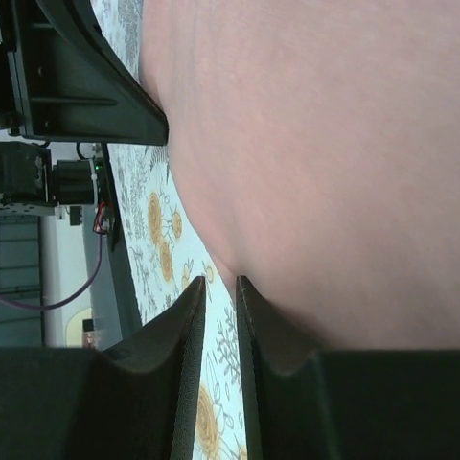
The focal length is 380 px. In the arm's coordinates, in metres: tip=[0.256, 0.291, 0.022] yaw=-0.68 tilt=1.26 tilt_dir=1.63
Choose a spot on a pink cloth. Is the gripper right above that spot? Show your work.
Pink cloth: pixel (351, 146)
Where the gripper would land: (239, 280)
Gap right in the picture: about 0.058 m
Gap up in the picture: about 0.047 m
Picture right, in the arm's axes = (cos(yaw), sin(yaw)) = (cos(-0.68), sin(-0.68)) = (0.778, -0.629)
Picture up, in the arm's axes = (-sin(yaw), cos(yaw)) = (0.629, 0.778)
Move = gap right * picture right + gap up * picture up = 0.058 * (0.778, -0.629) + 0.047 * (0.629, 0.778) = (0.075, 0.000) m
Target = tip + move = (0.256, 0.291) + (0.075, 0.000) = (0.331, 0.291) m
Distance to move = sqrt(0.075^2 + 0.000^2) = 0.075 m
Lined up (within 0.02 m)? 0.075 >= 0.02, so no
